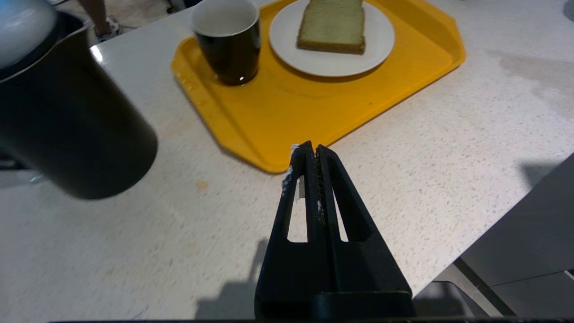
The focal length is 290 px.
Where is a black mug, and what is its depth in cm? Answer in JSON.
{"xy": [224, 18], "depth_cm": 41.5}
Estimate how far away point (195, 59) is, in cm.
46.8
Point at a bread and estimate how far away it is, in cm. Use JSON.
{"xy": [332, 29], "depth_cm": 46.9}
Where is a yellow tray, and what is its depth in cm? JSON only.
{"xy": [292, 108], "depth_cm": 42.4}
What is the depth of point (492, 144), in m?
0.392
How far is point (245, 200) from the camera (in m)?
0.354
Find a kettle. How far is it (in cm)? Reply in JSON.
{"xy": [76, 133], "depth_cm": 27.7}
